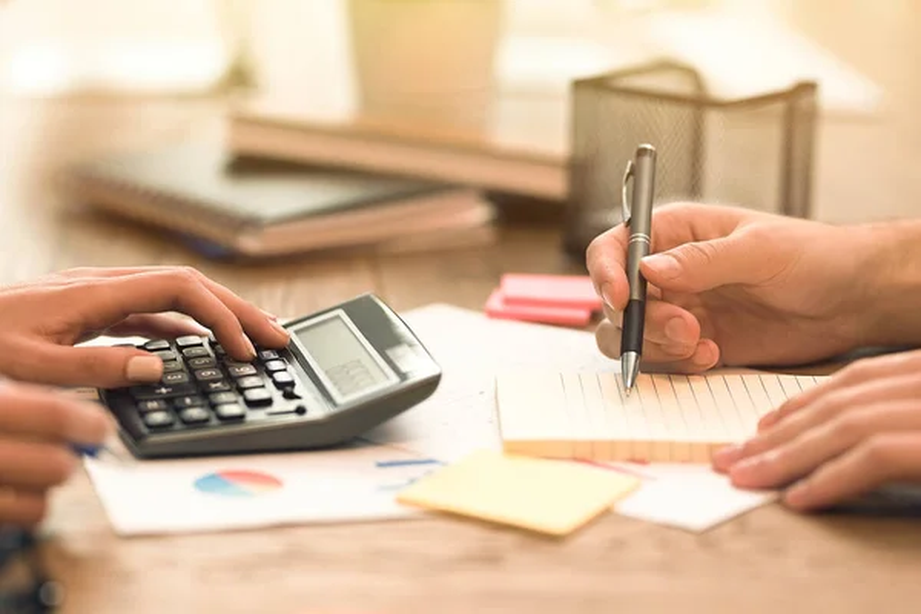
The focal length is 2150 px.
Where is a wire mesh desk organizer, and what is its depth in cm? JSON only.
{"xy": [686, 145], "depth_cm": 130.6}
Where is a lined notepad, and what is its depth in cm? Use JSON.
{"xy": [634, 415], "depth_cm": 98.7}
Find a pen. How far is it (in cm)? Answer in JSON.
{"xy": [636, 255], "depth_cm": 106.2}
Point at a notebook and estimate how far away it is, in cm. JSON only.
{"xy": [270, 201], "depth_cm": 137.0}
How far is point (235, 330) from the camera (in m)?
1.014
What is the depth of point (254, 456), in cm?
95.1
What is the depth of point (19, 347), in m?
0.990
